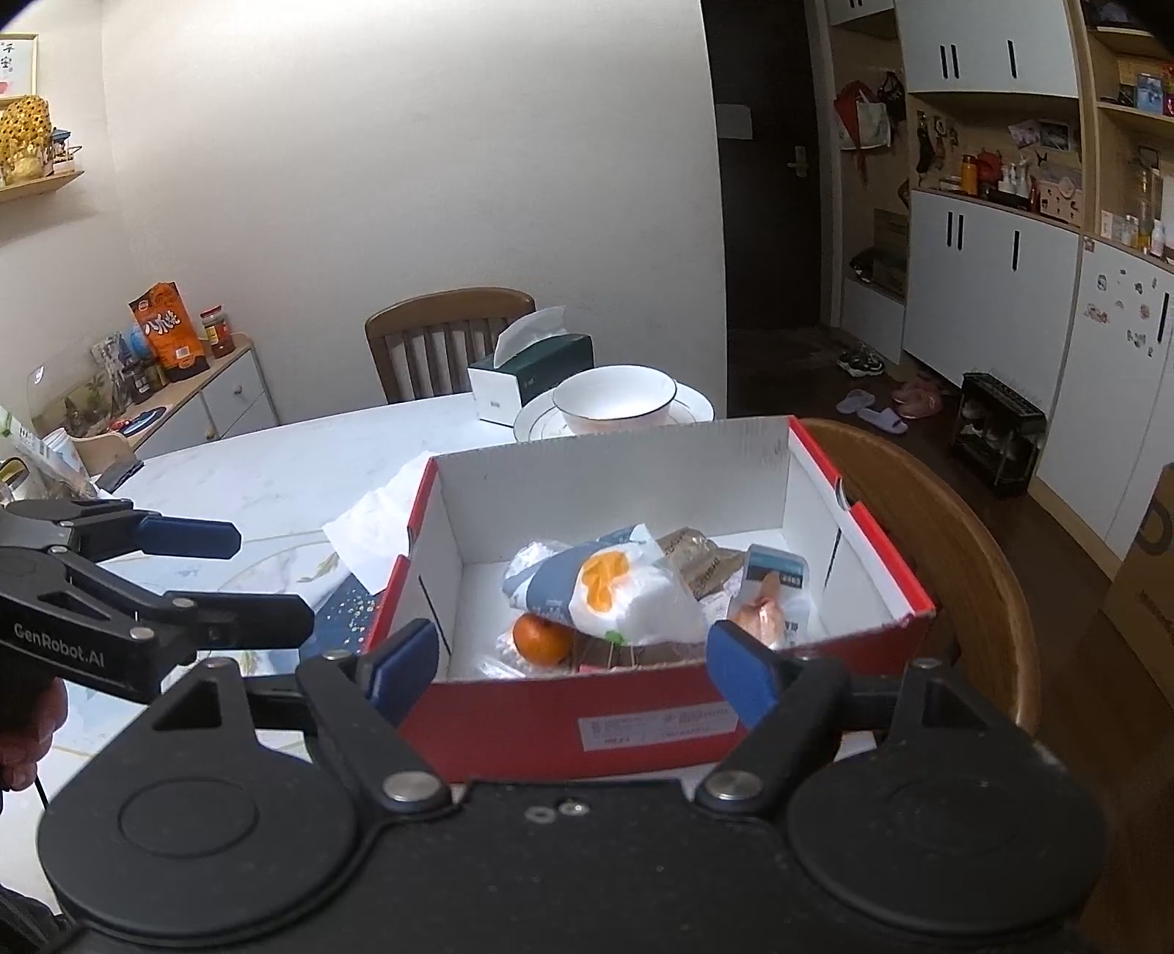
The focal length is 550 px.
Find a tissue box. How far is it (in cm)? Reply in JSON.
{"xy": [503, 389], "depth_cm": 63.3}
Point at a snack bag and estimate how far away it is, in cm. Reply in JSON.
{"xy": [161, 312], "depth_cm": 100.7}
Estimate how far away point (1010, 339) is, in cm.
146.1
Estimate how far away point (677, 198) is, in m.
1.188
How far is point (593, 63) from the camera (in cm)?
98.2
